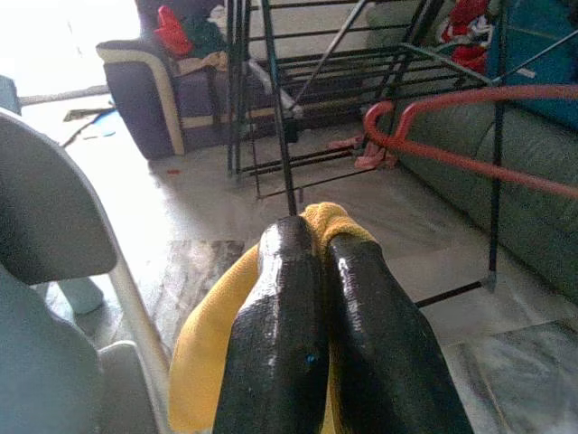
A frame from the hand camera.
1. Please tell me the depth of the yellow cloth at pixel 203,363 as seen from the camera.
Roughly 0.112 meters from the viewpoint.
2. Is the spot at pixel 469,307 more in the foreground than the spot at pixel 480,416? Reply YES or NO.
NO.
3. Range to the spot at pixel 135,373?
Its depth is about 0.438 meters.
4. Identify the one closer to the camera: the spot at pixel 406,54 or the spot at pixel 538,401.
Closer: the spot at pixel 538,401
5. Straight-line distance, the yellow cloth at pixel 203,363 to the spot at pixel 538,401?
About 0.939 meters apart.
6. distance camera the spot at pixel 478,50
Roughly 1.185 meters from the viewpoint.
7. Tell me how far into the scene the spot at pixel 128,41 sits, measured from the camera.
I'd say 1.238 meters.
8. The spot at pixel 478,50 and the spot at pixel 406,54: distance?
Somewhere around 0.305 meters.
